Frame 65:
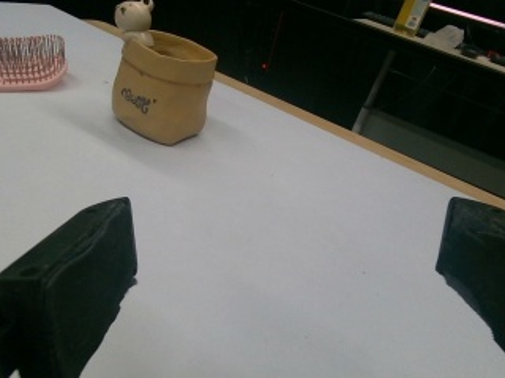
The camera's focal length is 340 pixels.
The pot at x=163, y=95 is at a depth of 27.7cm.
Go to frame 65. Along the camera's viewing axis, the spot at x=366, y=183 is 34.4cm out.
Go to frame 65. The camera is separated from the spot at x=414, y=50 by 98.1cm.
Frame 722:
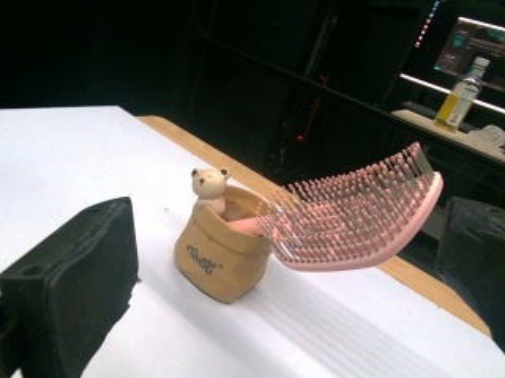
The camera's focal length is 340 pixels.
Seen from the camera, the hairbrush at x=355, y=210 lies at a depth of 20.1cm.
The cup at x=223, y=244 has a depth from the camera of 27.1cm.
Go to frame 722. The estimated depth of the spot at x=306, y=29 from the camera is 144.3cm.
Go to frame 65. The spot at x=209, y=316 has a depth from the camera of 17.5cm.
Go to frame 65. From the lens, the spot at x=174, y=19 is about 146.0cm away.
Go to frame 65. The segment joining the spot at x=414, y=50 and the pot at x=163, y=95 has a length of 94.4cm.
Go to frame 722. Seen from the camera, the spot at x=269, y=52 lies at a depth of 148.6cm.
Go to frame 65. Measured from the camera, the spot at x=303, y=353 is 17.0cm away.
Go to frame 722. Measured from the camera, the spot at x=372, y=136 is 169.1cm away.
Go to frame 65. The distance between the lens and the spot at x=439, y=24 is 137.8cm.
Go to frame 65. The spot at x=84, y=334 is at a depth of 6.8cm.
